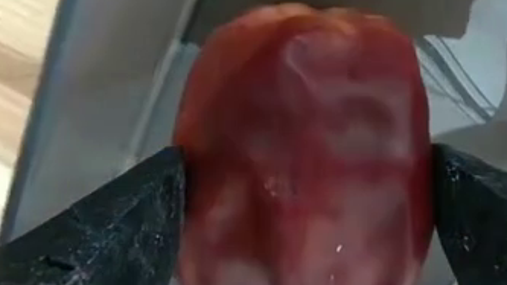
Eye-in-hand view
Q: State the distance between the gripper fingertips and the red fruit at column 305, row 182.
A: Approximately 1.6 cm
